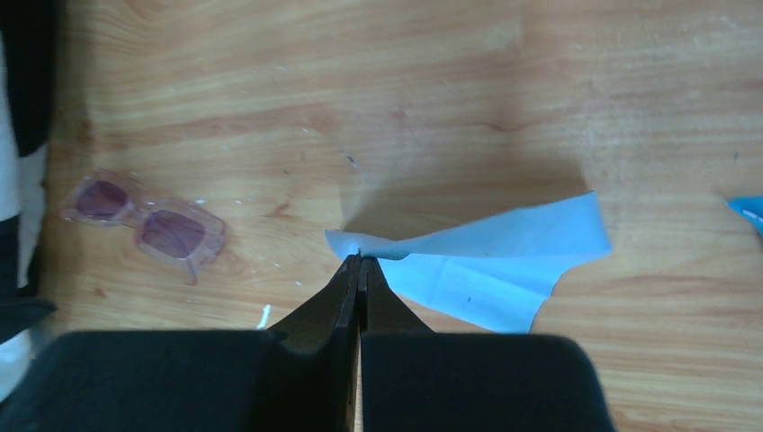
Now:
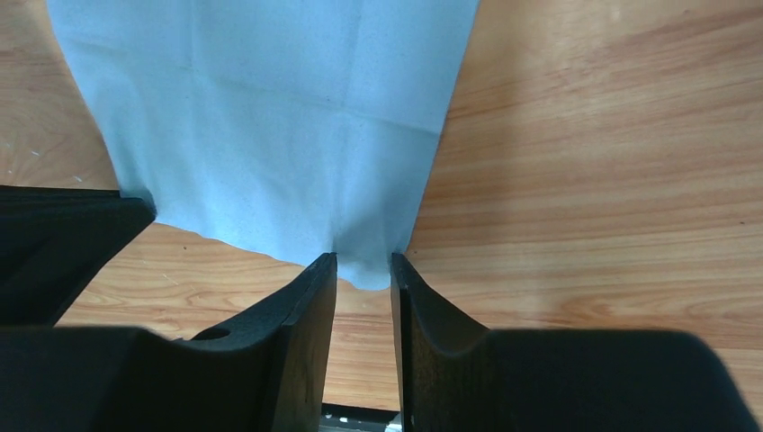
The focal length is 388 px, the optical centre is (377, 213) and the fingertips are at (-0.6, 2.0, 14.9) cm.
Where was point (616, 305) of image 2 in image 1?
[630, 413]
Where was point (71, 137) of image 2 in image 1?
[305, 261]
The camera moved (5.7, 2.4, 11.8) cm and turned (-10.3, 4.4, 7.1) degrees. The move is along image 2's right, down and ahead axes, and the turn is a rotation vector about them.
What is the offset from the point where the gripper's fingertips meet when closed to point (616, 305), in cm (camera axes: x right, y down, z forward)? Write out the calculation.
Same point in image 1: (630, 413)
Lens distortion: small
Corrected for the turn = (630, 413) rotated by (10.3, -4.4, -7.1) degrees = (591, 298)
Disparity in x = 591 - 616 = -25 px
Pixels from centre = 591 - 377 = 214 px
Depth = (focal length * move right - pixels from centre * move ahead) / disparity = (388 * 5.7 - 214 * 11.8) / (-25) = (2211.6 - 2525.2) / (-25) = -313.6 / (-25) = 12.5 cm
Right of the camera = (x - centre x) * depth / focal length = (616 - 377) * 12.5 / 388 = 7.7 cm
Down from the camera = (y - centre y) * depth / focal length = (305 - 213) * 12.5 / 388 = 3.0 cm
From the fingertips = (right, down, depth) - fingertips = (7.7, 3.0, 12.5) - (-0.6, 2.0, 14.9) = (8.3, 1.0, -2.4) cm
Between the fingers? no
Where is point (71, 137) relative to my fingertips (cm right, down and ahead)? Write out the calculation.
Same point in image 1: (305, 261)
Lens distortion: small
Corrected for the turn = (305, 261) rotated by (10.3, -4.4, -7.1) degrees = (277, 202)
Disparity in x = 277 - 71 = 206 px
Pixels from centre = 277 - 377 = -100 px
Depth = (focal length * move right - pixels from centre * move ahead) / disparity = (388 * 5.7 - (-100) * 11.8) / 206 = (2211.6 - (-1180)) / 206 = 3391.6 / 206 = 16.5 cm
Right of the camera ~ -13.2 cm
Down from the camera ~ -3.3 cm
From the fingertips = (right, down, depth) - fingertips = (-13.2, -3.3, 16.5) - (-0.6, 2.0, 14.9) = (-12.6, -5.3, 1.6) cm
Between the fingers? no
